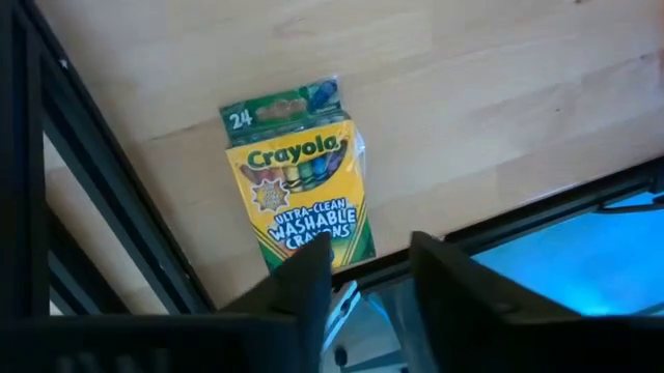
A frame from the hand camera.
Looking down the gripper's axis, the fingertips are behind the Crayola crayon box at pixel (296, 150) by 87 mm.
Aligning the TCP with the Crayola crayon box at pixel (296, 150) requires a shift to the left.
